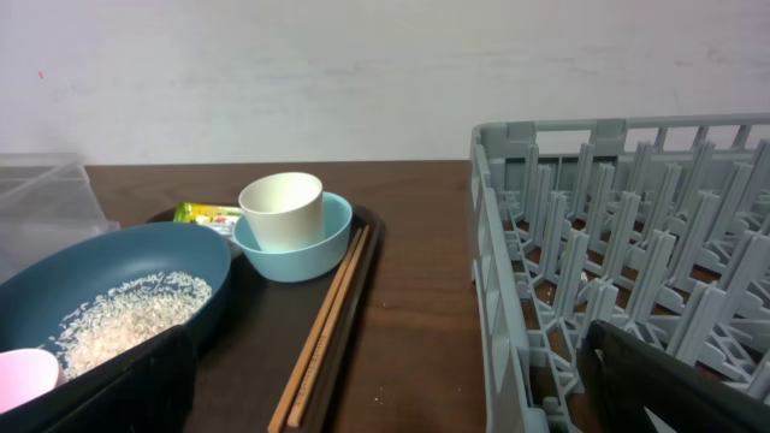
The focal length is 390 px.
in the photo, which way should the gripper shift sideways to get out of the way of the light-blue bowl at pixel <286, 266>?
Right.
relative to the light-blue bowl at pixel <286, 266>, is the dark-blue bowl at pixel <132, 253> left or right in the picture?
Left.
